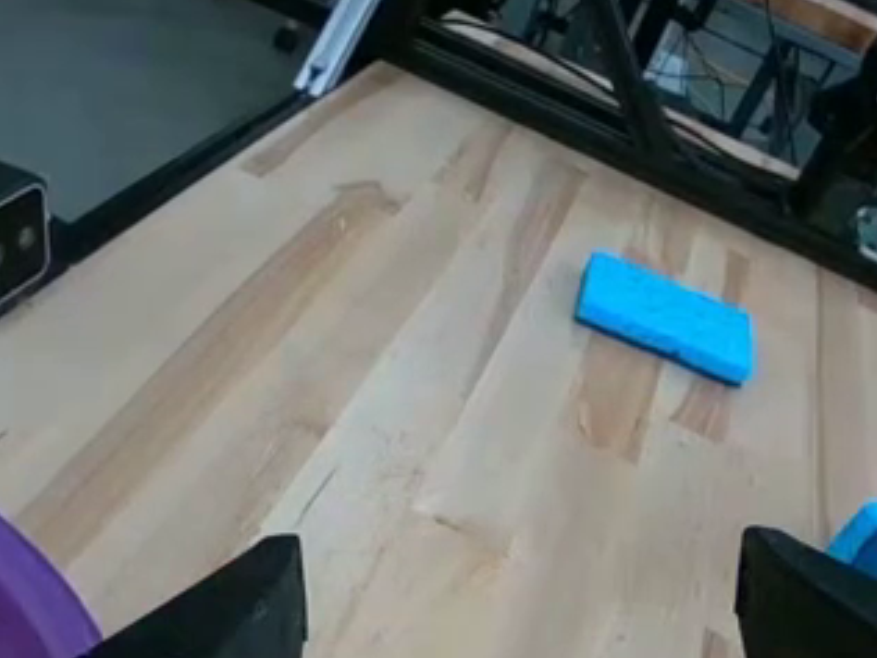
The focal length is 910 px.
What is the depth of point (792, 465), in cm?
48.1
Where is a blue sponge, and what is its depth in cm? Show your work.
Position in the image: (634, 306)
Endpoints: (583, 283), (752, 353)
Size in the image = √((752 - 583)² + (353 - 283)²) = 183 px
True size ≈ 10.5 cm
Distance = focal length · true size / size in the image = 910 · 10.5 / 183 = 52.2 cm
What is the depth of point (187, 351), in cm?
39.2
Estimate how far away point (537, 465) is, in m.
0.41
